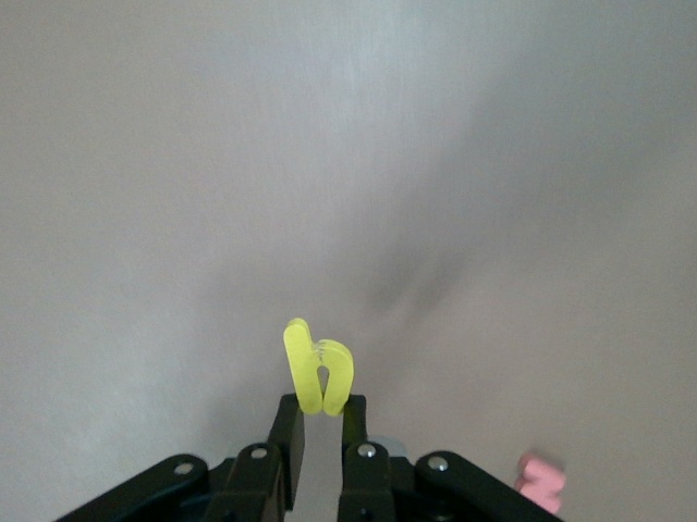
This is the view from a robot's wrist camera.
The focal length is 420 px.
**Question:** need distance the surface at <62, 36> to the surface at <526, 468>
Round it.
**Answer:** 13 inches

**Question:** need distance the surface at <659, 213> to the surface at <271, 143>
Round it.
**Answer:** 8 inches

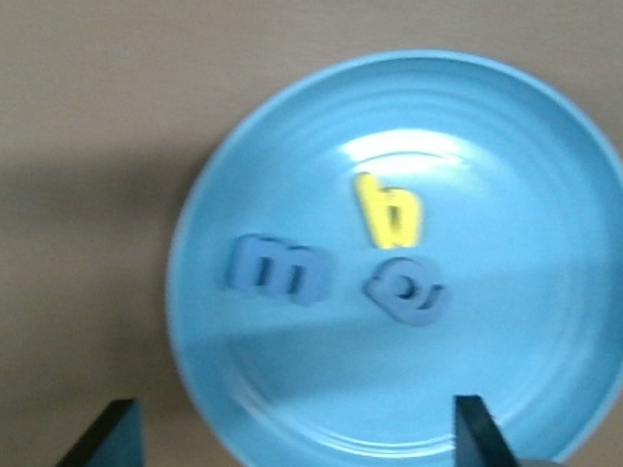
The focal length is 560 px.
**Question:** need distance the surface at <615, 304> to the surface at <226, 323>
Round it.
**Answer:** 7 inches

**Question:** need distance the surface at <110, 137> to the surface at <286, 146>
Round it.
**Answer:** 3 inches

